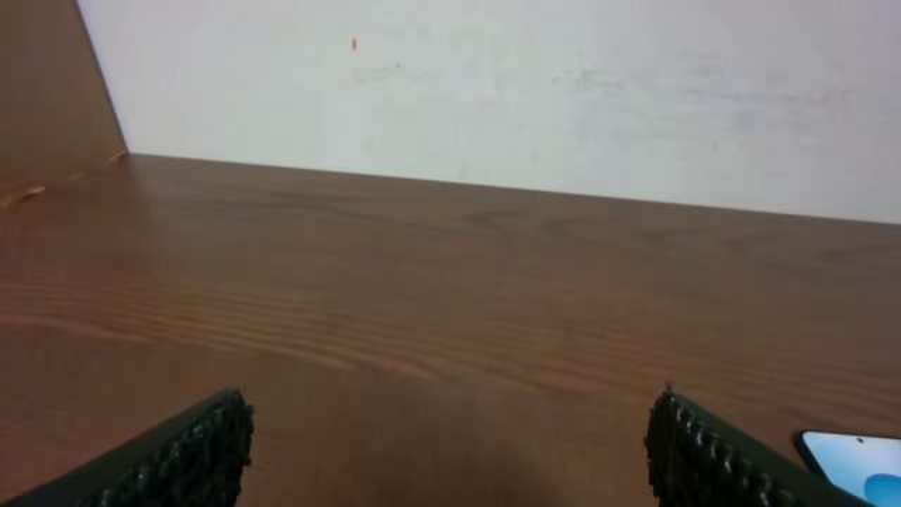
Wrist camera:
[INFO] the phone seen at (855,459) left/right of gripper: right
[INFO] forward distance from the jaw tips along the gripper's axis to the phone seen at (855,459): 11.8 cm
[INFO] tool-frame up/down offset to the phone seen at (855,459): down: 15.6 cm
